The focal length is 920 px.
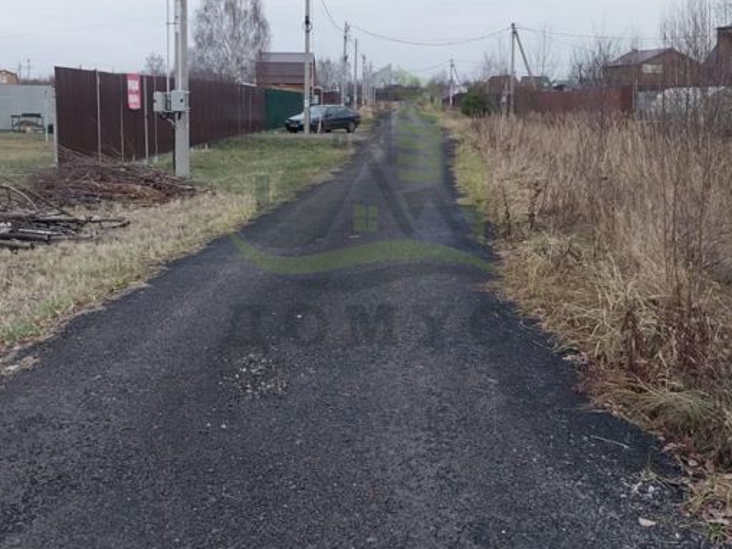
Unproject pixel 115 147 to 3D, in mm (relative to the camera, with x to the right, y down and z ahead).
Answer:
(-5300, -2709, 19522)

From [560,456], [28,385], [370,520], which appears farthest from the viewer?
[28,385]

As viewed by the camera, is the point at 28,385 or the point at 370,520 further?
the point at 28,385

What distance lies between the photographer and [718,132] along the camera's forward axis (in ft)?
29.9

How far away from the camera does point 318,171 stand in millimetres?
21994

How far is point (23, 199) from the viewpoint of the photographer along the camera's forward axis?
11.4 meters

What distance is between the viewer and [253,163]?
2400cm

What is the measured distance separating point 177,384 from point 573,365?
2.55 meters

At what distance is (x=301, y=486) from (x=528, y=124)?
2024 cm

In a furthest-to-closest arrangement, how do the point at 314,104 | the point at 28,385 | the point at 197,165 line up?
the point at 314,104
the point at 197,165
the point at 28,385

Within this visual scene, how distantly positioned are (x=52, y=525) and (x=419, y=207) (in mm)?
11225

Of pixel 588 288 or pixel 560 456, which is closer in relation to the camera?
pixel 560 456

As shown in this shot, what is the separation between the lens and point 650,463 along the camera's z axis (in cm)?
447

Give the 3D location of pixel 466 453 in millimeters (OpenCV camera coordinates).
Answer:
(491, 867, 4522)

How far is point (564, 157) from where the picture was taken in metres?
12.8

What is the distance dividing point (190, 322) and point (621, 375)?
3207 millimetres

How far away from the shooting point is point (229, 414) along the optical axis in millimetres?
5013

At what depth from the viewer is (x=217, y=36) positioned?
63264mm

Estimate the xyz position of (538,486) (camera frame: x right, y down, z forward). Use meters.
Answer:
(0.77, 0.94, 4.15)

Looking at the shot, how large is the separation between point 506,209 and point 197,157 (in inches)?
593

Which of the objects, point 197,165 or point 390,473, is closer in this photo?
point 390,473

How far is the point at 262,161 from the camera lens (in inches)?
966

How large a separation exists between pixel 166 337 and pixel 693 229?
4032 mm
